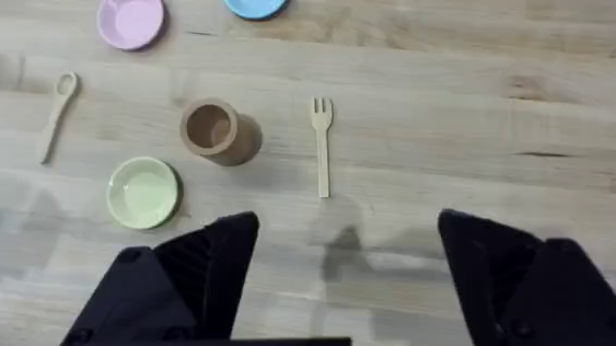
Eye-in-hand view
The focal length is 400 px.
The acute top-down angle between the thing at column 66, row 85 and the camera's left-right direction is 70°.
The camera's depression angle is 77°.
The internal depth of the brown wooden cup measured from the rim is 0.05m.
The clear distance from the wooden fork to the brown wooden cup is 0.06m.
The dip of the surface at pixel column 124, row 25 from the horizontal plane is 2°.
